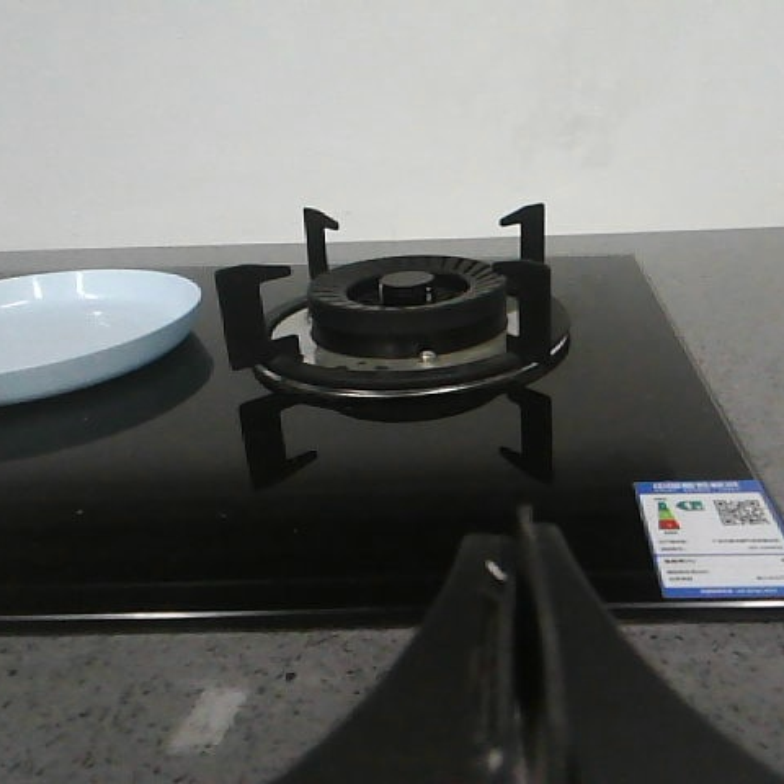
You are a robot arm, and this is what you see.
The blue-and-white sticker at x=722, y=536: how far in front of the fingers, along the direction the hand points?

About 5.1 in

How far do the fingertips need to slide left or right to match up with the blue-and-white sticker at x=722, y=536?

2.7 in to the right

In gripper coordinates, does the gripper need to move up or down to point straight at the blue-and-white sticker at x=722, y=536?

Down

